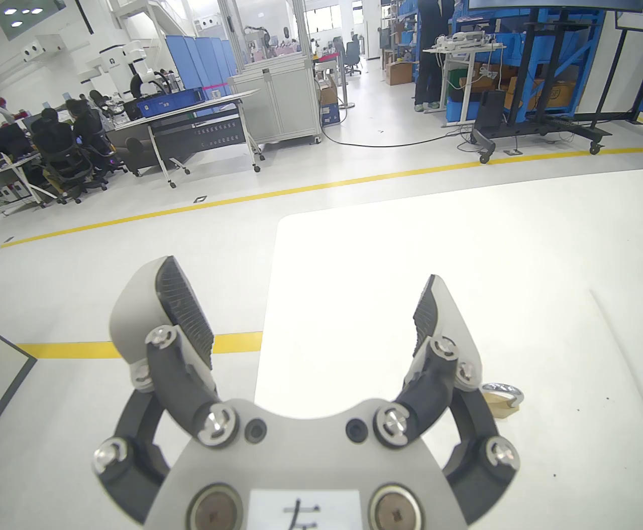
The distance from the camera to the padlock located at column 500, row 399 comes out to 202 millimetres.
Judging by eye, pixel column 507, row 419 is 218 millimetres from the camera.
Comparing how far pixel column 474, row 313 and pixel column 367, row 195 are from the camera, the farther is pixel column 367, row 195.
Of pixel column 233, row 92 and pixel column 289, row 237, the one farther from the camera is pixel column 233, row 92.
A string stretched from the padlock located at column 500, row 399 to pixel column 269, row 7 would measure 3648 millimetres.
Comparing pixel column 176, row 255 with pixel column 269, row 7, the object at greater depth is pixel column 269, row 7.
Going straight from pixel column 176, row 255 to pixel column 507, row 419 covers 2020 millimetres.
